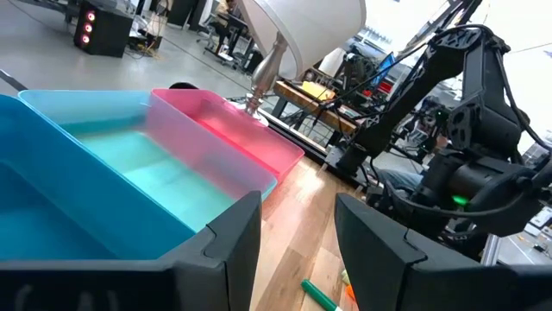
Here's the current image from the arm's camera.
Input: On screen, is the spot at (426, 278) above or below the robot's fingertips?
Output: below
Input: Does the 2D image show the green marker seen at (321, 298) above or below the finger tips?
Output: below
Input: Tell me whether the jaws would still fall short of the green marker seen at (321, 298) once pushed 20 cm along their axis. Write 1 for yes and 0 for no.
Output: 0
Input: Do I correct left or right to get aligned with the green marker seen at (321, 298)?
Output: right
